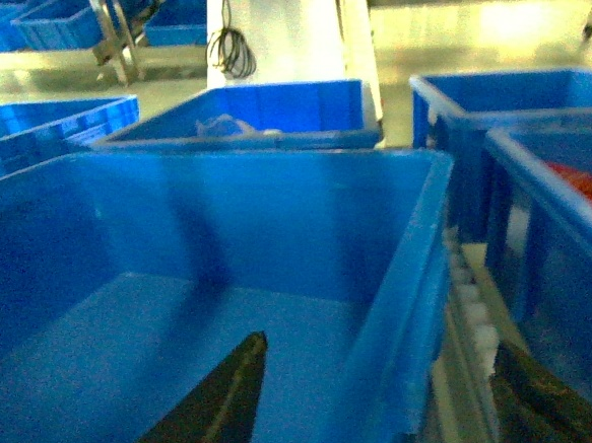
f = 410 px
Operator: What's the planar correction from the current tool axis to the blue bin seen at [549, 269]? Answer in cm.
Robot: It's 16.4 cm right and 10.5 cm down in the gripper's frame.
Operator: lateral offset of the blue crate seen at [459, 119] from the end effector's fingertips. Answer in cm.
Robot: 13.7 cm right or so.
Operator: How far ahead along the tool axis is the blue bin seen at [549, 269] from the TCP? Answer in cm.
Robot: Still 20.1 cm.
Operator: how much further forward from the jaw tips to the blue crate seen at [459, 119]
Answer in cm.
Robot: 42.3 cm more.
